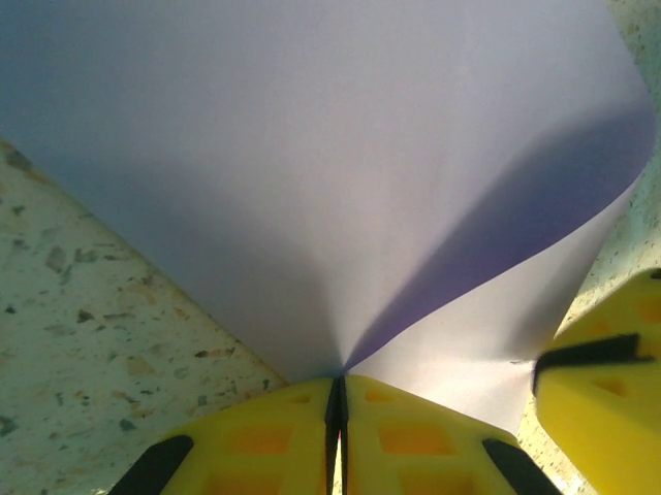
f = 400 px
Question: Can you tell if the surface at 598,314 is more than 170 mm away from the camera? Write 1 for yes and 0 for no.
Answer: 0

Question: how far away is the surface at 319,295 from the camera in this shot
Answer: About 80 mm

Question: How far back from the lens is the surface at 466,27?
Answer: About 77 mm

